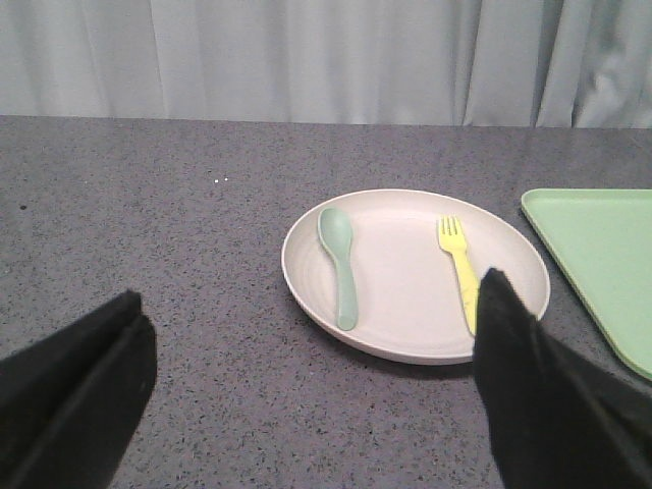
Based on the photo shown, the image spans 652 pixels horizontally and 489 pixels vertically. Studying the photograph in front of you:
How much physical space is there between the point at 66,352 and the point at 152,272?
1.302 feet

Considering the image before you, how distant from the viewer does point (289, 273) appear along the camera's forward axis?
1.355 feet

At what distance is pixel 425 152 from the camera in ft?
2.210

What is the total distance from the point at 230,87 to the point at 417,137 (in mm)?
275

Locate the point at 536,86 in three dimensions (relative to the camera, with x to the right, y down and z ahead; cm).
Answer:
(29.9, -19.4, 71.9)

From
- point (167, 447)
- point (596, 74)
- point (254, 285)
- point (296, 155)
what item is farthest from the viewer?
point (596, 74)

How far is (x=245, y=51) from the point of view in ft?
2.245

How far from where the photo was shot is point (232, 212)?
1.763 feet

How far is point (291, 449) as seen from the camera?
0.314 metres

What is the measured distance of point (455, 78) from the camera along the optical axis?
2.341 ft

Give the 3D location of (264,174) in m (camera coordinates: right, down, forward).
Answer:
(-0.076, -0.058, 0.608)

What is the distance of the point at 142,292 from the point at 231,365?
0.115 metres

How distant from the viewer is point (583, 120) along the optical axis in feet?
2.471

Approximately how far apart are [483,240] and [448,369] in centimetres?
15.6

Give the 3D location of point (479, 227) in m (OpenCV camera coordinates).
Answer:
(0.150, 0.006, 0.491)

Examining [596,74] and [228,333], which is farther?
[596,74]

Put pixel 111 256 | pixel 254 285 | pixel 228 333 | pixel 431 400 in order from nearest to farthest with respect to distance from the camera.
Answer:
pixel 431 400
pixel 228 333
pixel 254 285
pixel 111 256

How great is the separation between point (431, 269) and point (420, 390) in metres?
0.134

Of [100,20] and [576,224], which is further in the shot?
[100,20]

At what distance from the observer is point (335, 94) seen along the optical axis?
0.723 metres

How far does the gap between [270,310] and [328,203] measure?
0.131m

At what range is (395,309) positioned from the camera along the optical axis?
1.375 ft
